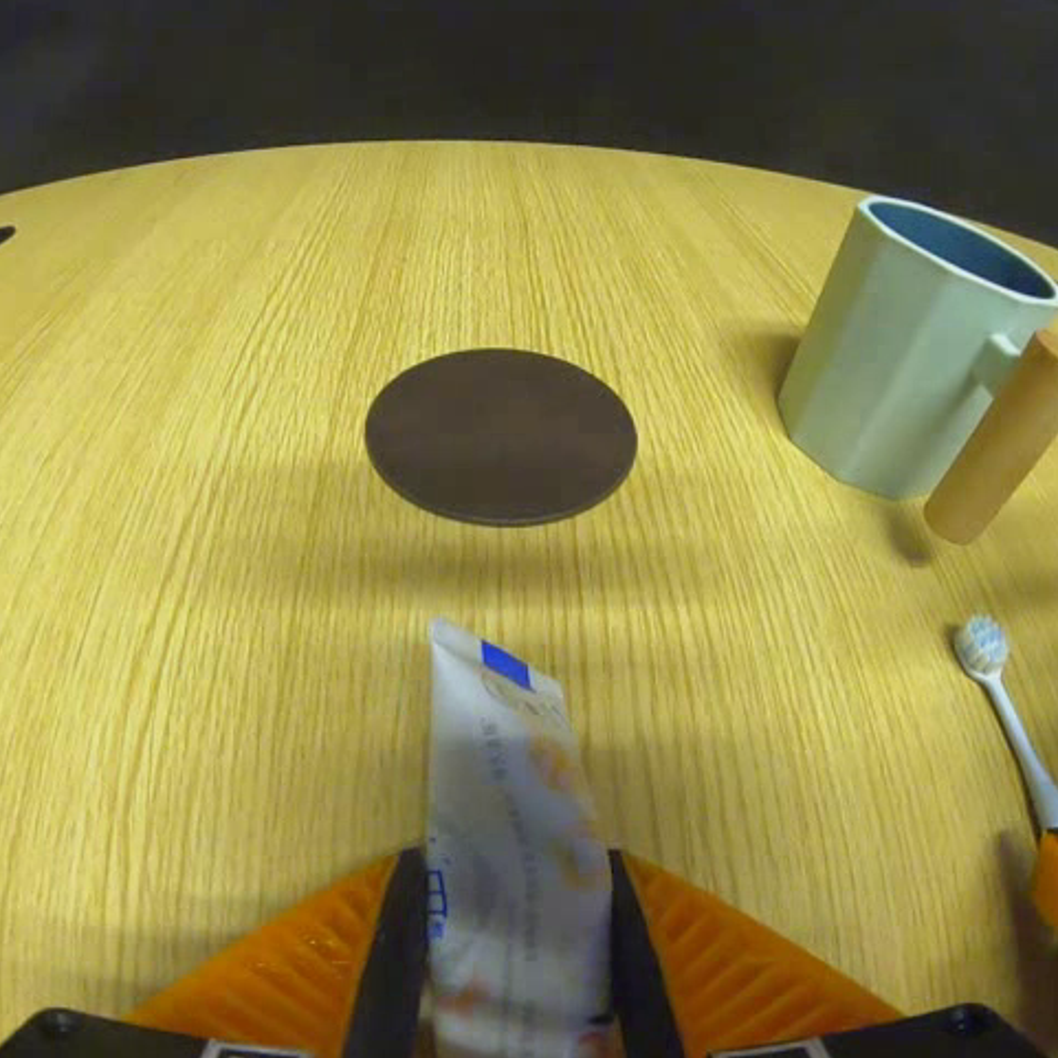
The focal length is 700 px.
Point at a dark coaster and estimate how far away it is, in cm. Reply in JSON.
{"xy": [500, 438], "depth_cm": 21.4}
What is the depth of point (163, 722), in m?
0.151
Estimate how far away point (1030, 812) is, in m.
0.150
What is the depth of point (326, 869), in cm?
13.5
